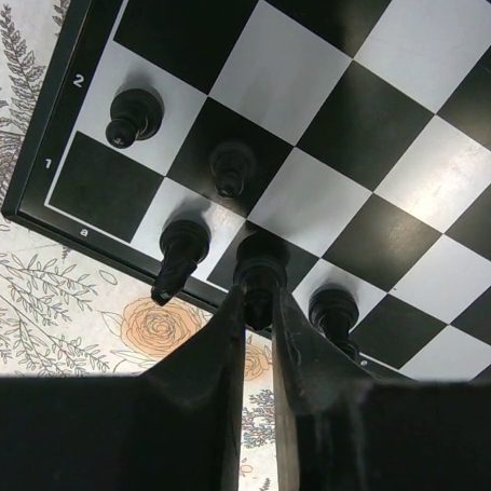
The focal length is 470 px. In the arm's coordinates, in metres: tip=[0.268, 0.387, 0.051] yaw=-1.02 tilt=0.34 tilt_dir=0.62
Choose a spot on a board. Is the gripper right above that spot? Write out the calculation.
Board: pixel (482, 188)
Going straight down, the gripper lands at: (261, 291)
Error right in the image ~ 0.075 m
Error up in the image ~ 0.026 m
Image right, in the arm's axes = (cos(yaw), sin(yaw)) = (cos(-1.02), sin(-1.02)) = (0.523, -0.852)
Image up, in the arm's axes = (-sin(yaw), cos(yaw)) = (0.852, 0.523)
Move = error right * image right + error up * image up = 0.075 * (0.523, -0.852) + 0.026 * (0.852, 0.523) = (0.061, -0.050) m
Target = tip + move = (0.268, 0.387) + (0.061, -0.050) = (0.329, 0.337) m
Length of the move = sqrt(0.061**2 + (-0.050)**2) = 0.079 m
Lined up (within 0.02 m)? 0.079 >= 0.02, so no
